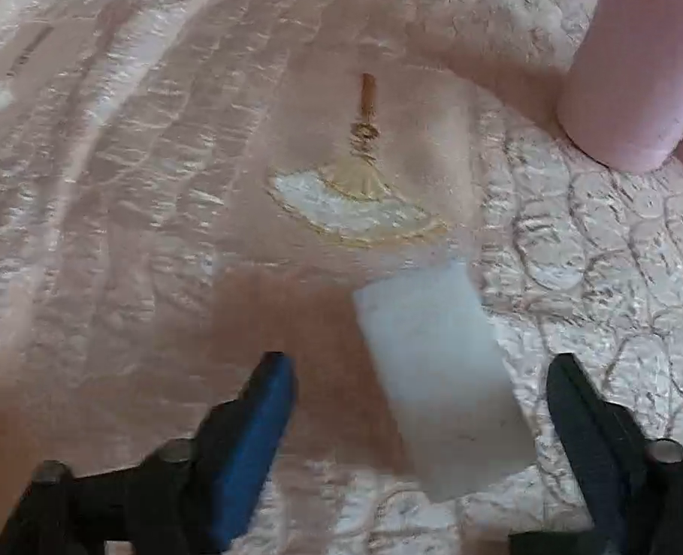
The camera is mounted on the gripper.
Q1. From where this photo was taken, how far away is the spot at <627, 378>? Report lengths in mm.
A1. About 144 mm from the camera.

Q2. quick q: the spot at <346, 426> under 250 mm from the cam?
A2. yep

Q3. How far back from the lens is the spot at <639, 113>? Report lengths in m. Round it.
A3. The depth is 0.16 m.

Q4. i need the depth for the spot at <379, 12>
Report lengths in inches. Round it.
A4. It's roughly 10 in from the lens.

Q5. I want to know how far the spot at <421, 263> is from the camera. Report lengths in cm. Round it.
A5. Depth: 17 cm.

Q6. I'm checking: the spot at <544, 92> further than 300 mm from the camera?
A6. nope

